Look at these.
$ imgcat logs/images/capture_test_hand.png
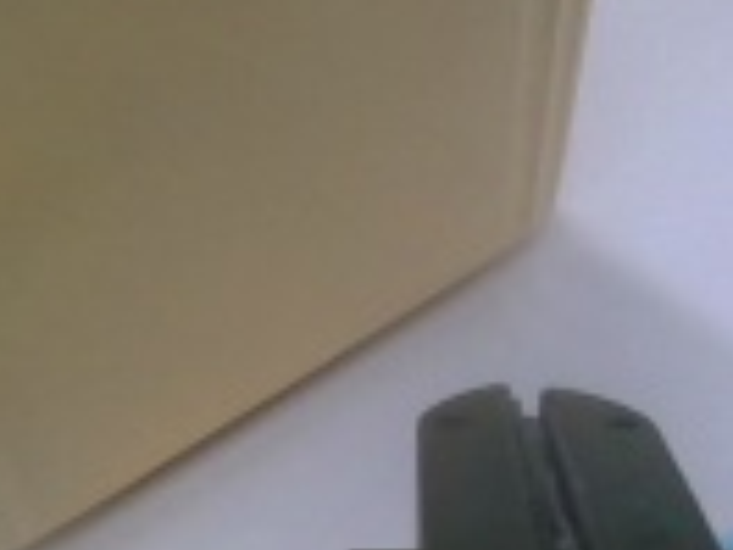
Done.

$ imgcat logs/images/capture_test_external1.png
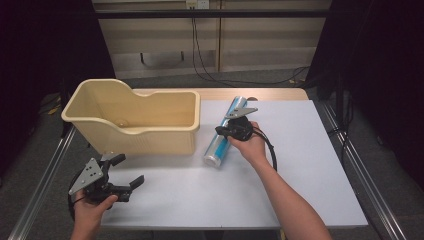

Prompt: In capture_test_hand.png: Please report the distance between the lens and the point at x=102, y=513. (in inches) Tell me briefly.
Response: The camera is 7.7 inches from the point at x=102, y=513.

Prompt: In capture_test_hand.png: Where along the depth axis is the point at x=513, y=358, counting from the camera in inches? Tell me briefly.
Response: Somewhere near 8.5 inches.

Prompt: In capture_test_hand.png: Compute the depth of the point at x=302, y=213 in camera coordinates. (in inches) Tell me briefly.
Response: I'd estimate 7.1 inches.

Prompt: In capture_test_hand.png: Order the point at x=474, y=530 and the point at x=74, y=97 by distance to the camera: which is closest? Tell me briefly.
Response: The point at x=474, y=530 is nearer the lens.

